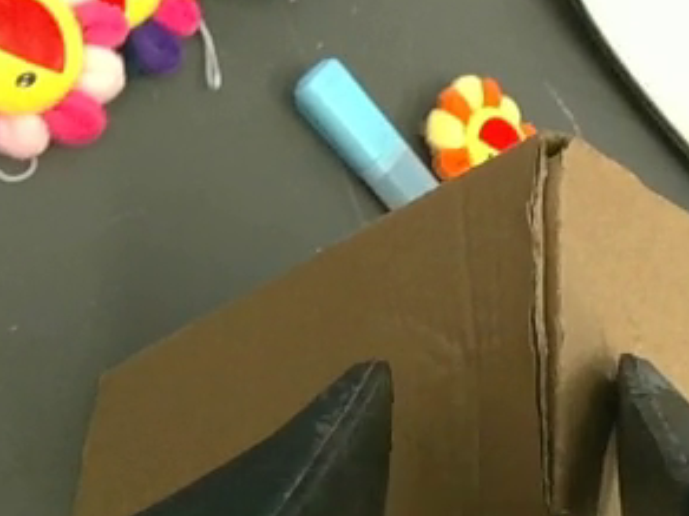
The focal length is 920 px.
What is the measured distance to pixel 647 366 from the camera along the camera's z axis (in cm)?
13.3

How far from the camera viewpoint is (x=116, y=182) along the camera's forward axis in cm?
30.3

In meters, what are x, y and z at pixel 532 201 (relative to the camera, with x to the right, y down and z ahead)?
(0.029, -0.009, 0.139)

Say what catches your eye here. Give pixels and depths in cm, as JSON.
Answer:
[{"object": "box", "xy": [432, 333], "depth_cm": 14.9}, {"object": "blue tube", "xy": [357, 133], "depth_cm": 34.5}]

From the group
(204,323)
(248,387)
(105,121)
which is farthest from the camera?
(105,121)

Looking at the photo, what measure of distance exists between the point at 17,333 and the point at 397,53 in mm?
199

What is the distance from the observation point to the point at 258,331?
7.93 inches

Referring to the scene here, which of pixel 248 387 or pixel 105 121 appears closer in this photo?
pixel 248 387

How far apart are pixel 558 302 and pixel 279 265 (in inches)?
8.01

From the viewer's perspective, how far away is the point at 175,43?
317mm

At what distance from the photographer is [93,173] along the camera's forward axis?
29.9 centimetres

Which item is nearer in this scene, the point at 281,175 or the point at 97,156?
the point at 97,156

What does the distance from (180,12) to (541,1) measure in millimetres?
222

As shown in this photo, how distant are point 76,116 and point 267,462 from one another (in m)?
0.21

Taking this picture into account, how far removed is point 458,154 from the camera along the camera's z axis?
14.70 inches

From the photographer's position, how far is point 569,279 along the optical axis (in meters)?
0.13

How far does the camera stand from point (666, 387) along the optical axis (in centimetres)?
12.4

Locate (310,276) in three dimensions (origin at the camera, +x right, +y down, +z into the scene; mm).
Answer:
(-6, 4, 188)
